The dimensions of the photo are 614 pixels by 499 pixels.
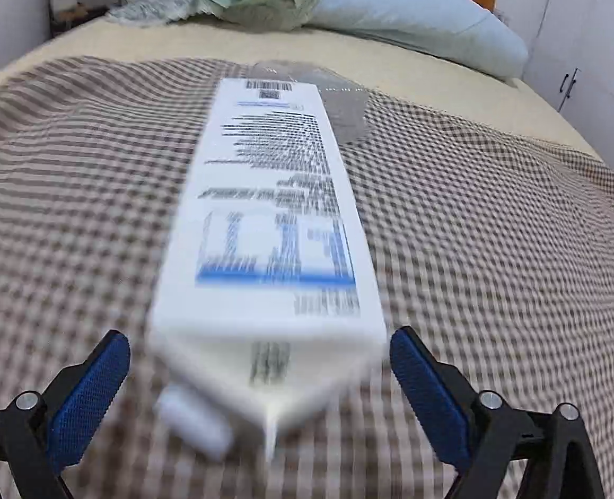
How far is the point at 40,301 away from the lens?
0.143 m

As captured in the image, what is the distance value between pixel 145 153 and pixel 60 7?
1.513m

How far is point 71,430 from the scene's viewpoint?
5.8 cm

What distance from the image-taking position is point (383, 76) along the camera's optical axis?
58.2 cm

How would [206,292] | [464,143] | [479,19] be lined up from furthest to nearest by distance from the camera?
[479,19]
[464,143]
[206,292]

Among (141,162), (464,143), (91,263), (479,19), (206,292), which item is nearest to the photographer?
(206,292)

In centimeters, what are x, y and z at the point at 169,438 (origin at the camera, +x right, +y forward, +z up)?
(-5.9, 12.1, -8.8)

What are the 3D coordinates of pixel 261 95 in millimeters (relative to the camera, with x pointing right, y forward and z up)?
(-27, 193, 100)

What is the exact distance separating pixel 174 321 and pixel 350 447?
11.2 cm

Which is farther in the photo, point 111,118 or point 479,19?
point 479,19

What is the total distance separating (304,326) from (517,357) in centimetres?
20.8

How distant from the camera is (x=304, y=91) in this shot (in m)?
0.208

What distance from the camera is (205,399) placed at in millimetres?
88

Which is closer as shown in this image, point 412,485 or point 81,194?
point 412,485

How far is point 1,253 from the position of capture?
15.2 centimetres

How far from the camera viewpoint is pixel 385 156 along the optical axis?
339 mm

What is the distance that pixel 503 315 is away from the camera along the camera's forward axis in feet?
0.750

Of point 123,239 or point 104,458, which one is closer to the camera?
point 104,458

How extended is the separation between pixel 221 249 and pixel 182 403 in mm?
53

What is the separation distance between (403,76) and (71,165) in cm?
65.0

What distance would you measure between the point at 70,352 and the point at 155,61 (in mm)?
407

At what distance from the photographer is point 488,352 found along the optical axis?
20.0 centimetres

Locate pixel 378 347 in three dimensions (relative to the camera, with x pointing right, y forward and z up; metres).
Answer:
(0.022, 0.095, -0.030)
